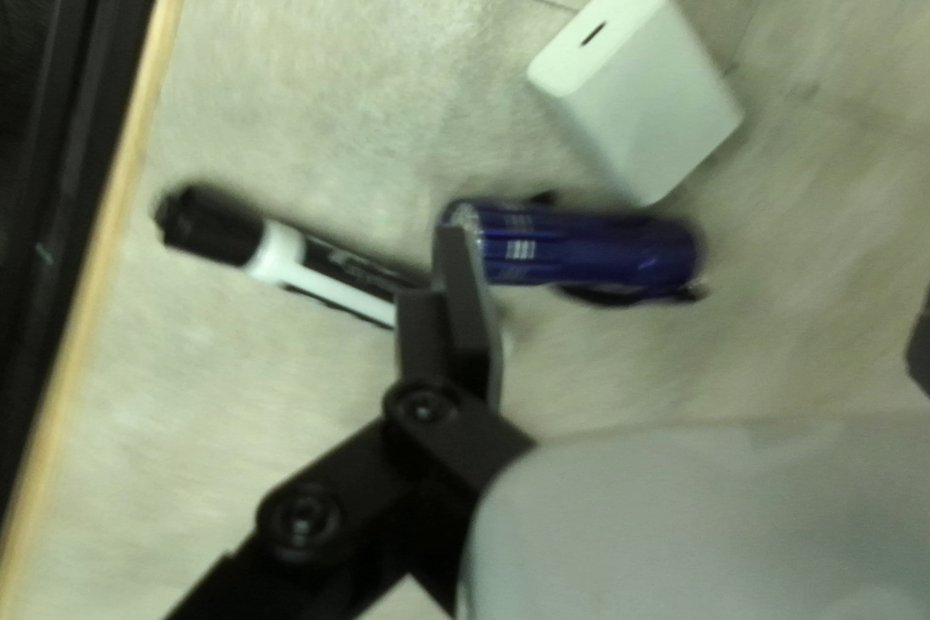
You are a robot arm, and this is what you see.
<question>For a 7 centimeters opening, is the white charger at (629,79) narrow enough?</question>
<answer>yes</answer>
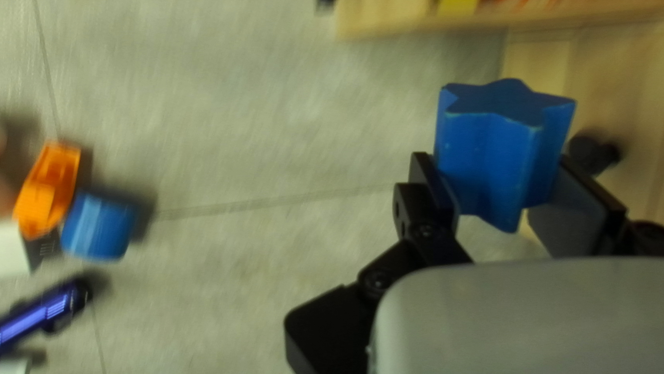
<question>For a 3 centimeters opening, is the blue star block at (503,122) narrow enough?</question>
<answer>no</answer>
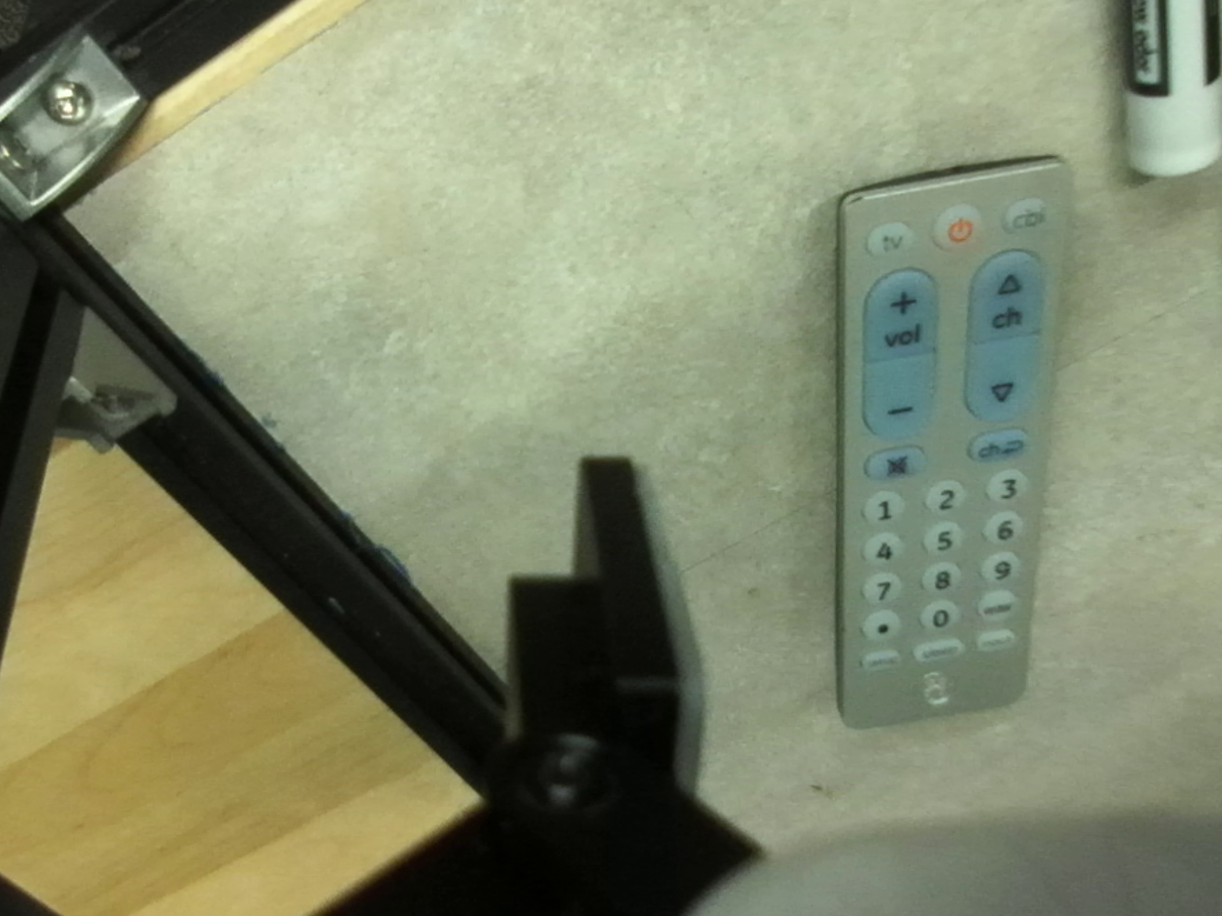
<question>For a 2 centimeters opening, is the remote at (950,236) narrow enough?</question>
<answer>no</answer>
